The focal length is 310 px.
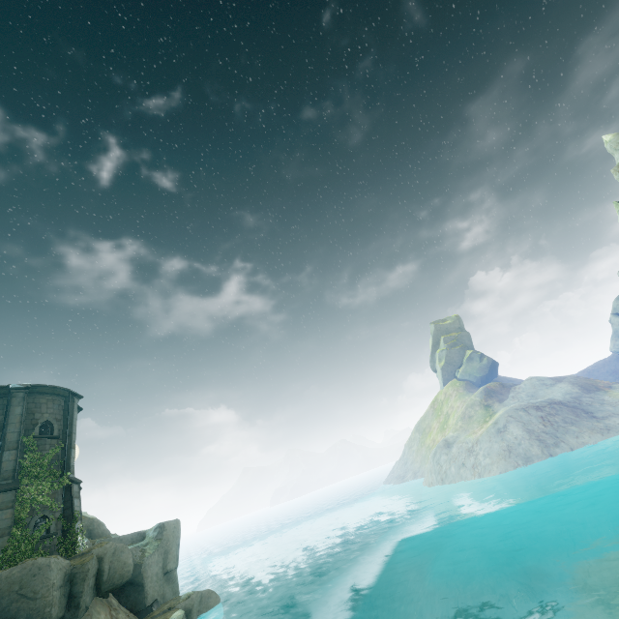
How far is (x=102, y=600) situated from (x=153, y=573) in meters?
3.65

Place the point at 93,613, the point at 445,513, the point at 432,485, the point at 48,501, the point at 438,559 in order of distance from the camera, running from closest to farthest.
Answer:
the point at 93,613 → the point at 48,501 → the point at 438,559 → the point at 445,513 → the point at 432,485

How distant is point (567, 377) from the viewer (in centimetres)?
3666

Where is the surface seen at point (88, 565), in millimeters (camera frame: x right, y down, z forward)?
(-10895, 12612, 15258)

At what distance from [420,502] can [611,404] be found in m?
26.2

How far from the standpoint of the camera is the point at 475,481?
94.7 ft

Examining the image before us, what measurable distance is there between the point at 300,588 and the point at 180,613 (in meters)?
39.9

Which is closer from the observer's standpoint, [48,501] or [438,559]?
[48,501]

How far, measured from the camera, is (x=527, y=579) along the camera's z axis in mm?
18531

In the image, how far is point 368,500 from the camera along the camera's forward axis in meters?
58.0

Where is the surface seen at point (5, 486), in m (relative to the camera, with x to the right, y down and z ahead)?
(-15.72, 9.17, 15.99)

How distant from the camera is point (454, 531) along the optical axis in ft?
86.2

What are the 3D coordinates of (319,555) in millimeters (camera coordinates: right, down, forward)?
(1638, 39691, 49906)

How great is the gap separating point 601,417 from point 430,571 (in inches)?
796

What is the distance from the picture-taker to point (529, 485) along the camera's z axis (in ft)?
80.8

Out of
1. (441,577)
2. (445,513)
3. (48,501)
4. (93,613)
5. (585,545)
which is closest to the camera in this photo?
(93,613)

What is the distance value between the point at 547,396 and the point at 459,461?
12846 mm

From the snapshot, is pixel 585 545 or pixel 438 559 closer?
pixel 585 545

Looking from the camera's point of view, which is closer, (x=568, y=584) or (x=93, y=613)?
(x=93, y=613)

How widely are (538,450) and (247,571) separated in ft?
186

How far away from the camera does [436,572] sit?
22297mm

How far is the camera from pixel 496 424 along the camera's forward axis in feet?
103

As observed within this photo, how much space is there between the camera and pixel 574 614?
15.8 meters
